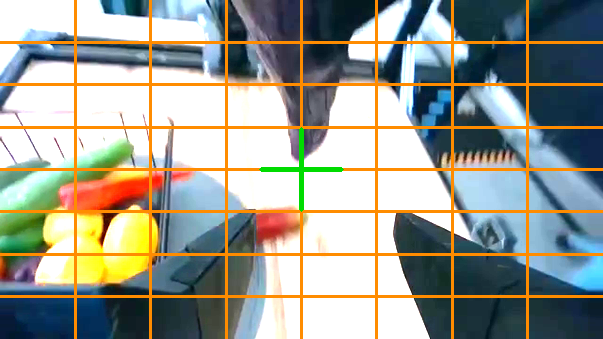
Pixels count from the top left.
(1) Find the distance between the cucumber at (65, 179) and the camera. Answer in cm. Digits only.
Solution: 32.1
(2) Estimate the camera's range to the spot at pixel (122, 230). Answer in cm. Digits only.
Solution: 30.2
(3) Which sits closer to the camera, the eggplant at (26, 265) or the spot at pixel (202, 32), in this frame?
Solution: eggplant at (26, 265)
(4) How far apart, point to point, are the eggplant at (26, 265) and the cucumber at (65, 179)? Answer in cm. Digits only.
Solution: 8.9
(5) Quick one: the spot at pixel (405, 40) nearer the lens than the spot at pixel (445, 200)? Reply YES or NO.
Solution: NO
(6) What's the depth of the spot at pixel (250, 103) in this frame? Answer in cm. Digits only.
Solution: 58.5
